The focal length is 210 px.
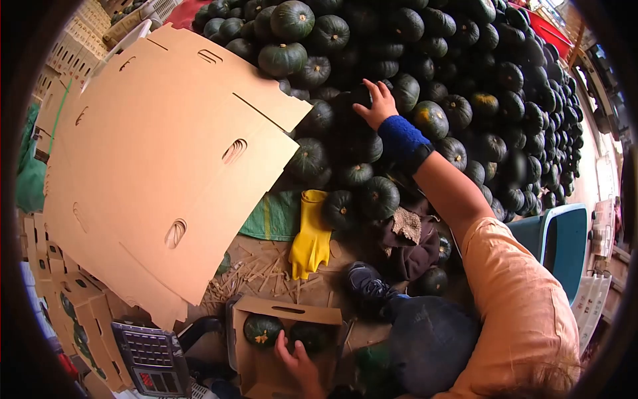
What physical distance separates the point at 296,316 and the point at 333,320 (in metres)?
0.082

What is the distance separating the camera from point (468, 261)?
22.0cm

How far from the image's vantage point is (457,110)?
414 mm

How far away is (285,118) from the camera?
358 millimetres

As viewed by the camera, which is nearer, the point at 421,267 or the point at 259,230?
the point at 421,267

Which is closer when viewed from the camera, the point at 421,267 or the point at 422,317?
the point at 422,317

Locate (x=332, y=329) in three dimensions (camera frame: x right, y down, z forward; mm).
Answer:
(15, 309, 400)

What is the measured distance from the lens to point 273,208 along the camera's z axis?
56.6 centimetres

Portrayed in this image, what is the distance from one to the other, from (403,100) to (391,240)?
13.37 inches

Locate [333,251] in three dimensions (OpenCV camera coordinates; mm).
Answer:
(23, 155, 561)

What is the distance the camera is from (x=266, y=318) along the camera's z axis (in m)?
0.396

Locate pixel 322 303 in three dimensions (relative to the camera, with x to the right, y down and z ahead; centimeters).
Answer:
(-0.9, 31.1, 53.6)

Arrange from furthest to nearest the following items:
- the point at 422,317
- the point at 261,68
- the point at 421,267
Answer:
the point at 421,267 > the point at 261,68 > the point at 422,317

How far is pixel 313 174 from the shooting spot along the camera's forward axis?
466mm

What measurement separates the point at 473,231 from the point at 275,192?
0.489 m

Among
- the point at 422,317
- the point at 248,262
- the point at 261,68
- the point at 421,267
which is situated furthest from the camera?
the point at 248,262

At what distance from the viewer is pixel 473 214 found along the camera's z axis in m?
0.245

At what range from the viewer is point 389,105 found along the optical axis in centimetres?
37.2

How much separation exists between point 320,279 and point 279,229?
0.181m

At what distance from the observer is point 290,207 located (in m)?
0.567

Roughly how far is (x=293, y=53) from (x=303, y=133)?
19.3 centimetres

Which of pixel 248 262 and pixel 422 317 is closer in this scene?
pixel 422 317

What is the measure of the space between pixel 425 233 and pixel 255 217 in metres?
0.469
